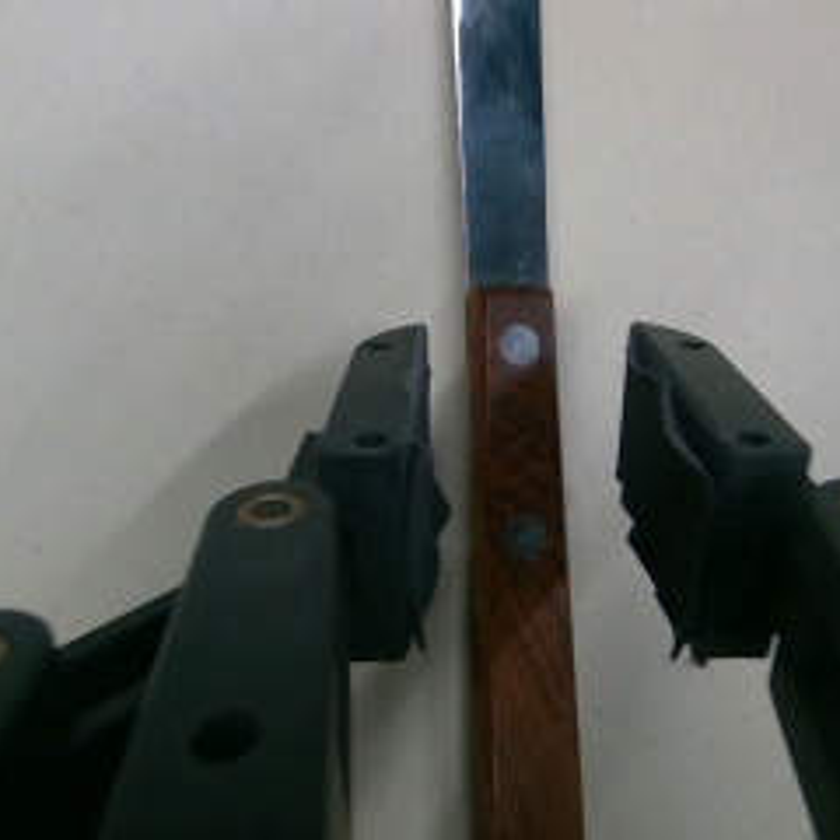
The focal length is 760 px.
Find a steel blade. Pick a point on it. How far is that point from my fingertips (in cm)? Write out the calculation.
Where the fingertips would meet: at (544, 434), depth ≈ 11.2 cm
Steel blade: at (505, 141), depth ≈ 12.4 cm
Forward = object depth − fingertip depth = 12.4 − 11.2 = 1.2 cm
Right of the fingertips ≈ -0.5 cm
Down from the fingertips ≈ -4.7 cm
Straight-line distance = √(forward² + right² + down²) = √(1.2² + (-0.5)² + (-4.7)²) = 4.9 cm
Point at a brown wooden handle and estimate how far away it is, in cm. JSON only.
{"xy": [519, 526], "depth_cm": 10.0}
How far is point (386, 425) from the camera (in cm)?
8.0
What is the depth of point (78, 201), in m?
0.112
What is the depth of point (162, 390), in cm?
11.1
